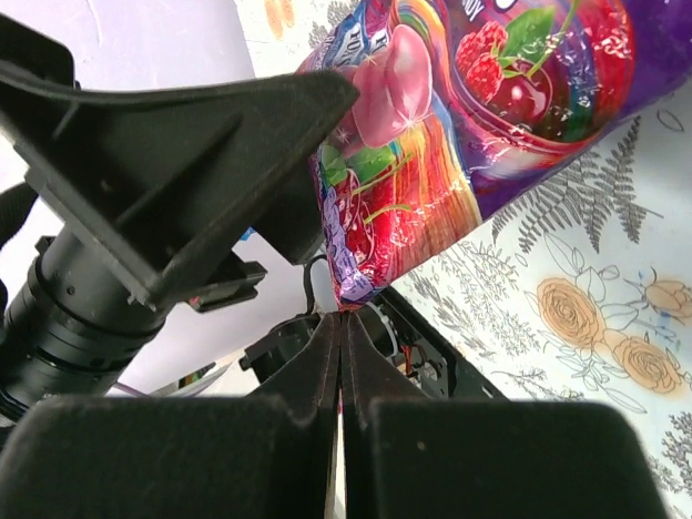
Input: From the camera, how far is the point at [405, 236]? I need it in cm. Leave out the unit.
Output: 12.4
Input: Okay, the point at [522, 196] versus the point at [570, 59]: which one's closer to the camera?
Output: point at [570, 59]
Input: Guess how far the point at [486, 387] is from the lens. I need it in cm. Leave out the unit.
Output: 34.2
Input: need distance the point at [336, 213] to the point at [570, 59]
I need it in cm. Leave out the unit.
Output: 7.2
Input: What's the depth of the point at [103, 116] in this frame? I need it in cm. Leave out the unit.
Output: 13.4
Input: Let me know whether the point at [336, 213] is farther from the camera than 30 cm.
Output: no
